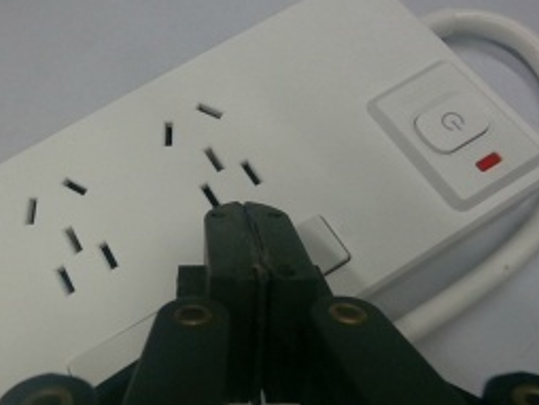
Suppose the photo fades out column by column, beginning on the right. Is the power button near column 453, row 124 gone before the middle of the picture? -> yes
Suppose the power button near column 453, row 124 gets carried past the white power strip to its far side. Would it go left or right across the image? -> left
